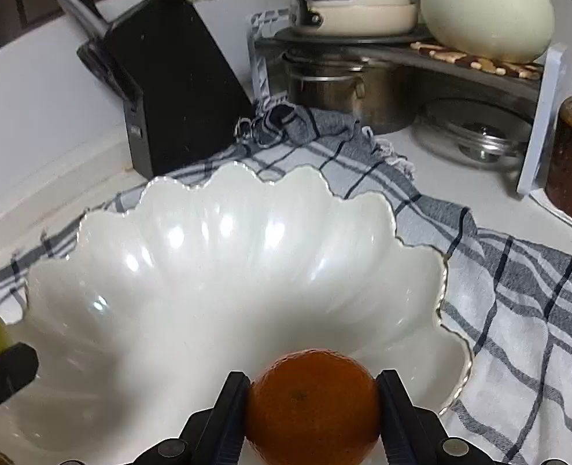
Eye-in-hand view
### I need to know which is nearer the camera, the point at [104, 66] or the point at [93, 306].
the point at [93, 306]

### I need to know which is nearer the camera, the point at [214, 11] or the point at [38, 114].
the point at [38, 114]

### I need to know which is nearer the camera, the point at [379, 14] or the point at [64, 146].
the point at [379, 14]

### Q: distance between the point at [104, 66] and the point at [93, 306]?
25.4 centimetres

